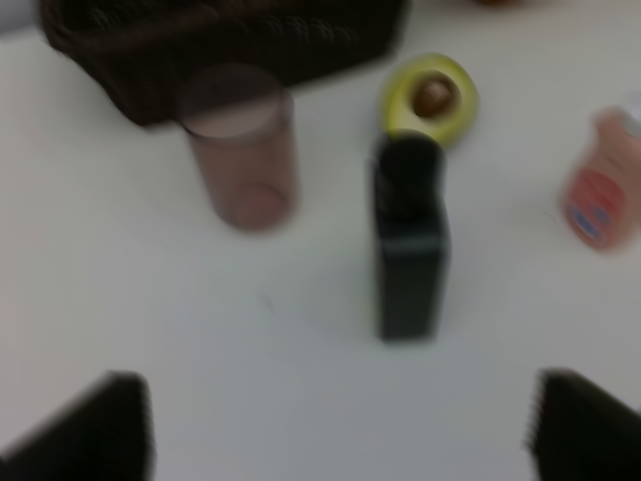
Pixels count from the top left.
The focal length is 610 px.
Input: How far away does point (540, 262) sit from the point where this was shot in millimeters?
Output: Around 410 millimeters.
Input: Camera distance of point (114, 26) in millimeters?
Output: Around 545 millimeters.
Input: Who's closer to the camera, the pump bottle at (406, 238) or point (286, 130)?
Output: The pump bottle at (406, 238).
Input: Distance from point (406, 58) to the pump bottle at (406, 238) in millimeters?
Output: Around 301 millimeters.
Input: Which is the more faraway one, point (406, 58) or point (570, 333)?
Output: Point (406, 58).
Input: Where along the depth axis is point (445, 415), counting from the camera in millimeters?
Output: Around 349 millimeters.
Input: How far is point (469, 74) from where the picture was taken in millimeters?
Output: Around 525 millimeters.
